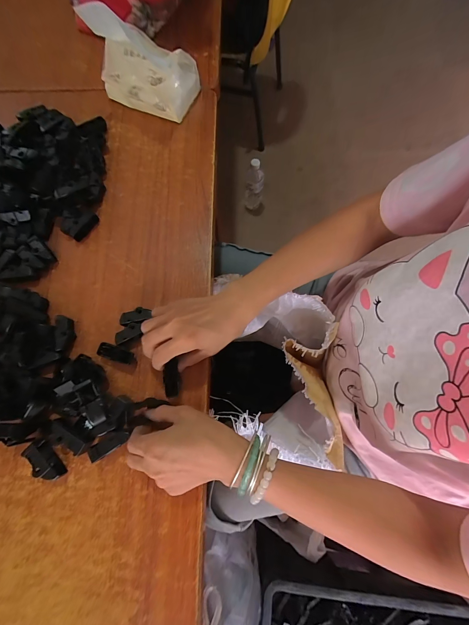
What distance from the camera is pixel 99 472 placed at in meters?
0.31

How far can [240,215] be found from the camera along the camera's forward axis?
115.1cm

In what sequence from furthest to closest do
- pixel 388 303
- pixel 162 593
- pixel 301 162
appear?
pixel 301 162
pixel 162 593
pixel 388 303

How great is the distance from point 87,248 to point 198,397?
0.26m

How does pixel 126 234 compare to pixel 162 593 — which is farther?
pixel 126 234

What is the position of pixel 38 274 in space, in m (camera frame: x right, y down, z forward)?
(-0.273, -0.053, 0.364)

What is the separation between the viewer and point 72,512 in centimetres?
29.7

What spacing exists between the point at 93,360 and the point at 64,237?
0.19 meters

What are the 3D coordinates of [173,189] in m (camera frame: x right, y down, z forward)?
(-0.093, -0.187, 0.399)

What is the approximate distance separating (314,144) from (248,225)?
1.728 feet

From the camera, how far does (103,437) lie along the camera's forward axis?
11.53 inches

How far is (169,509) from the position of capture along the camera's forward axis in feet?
0.97

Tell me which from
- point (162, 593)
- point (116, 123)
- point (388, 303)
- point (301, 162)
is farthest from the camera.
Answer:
point (301, 162)

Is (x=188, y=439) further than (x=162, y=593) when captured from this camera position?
No

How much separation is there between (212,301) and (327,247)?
14.4 centimetres

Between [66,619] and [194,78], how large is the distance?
71.7 centimetres

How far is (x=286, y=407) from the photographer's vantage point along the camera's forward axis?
480mm

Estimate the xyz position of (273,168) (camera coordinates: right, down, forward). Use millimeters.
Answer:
(185, -695, 1277)

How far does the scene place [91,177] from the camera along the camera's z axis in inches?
15.06

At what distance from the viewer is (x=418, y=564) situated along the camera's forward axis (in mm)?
217

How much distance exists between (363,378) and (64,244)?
432 millimetres

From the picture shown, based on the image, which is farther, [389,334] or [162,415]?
[162,415]

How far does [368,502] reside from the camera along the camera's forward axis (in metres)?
0.24
